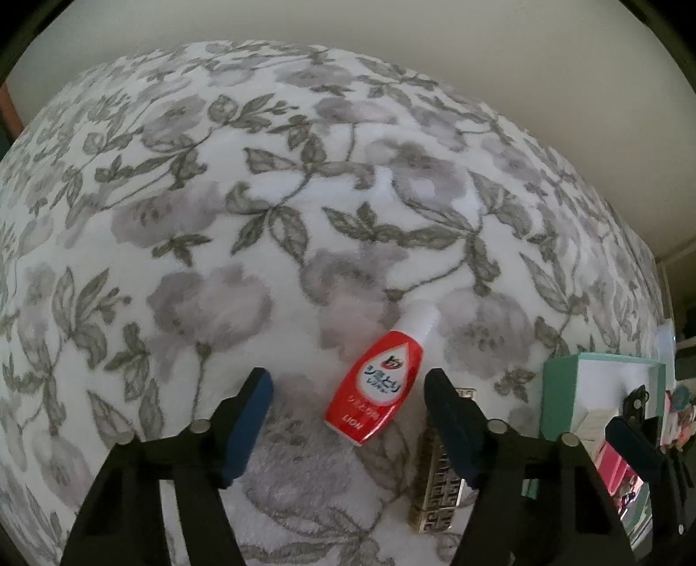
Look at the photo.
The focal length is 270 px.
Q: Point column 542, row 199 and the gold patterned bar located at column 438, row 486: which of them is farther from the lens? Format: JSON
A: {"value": "point column 542, row 199"}
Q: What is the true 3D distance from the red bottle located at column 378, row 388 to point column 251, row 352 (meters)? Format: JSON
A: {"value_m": 0.061}
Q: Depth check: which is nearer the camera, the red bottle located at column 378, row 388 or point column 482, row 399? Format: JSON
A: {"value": "red bottle located at column 378, row 388"}
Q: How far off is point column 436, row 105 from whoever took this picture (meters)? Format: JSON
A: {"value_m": 0.223}
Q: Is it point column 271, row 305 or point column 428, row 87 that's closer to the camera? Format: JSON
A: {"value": "point column 271, row 305"}
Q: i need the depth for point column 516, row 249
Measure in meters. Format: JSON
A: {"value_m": 0.174}
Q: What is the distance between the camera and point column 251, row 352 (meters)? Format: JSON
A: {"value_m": 0.121}
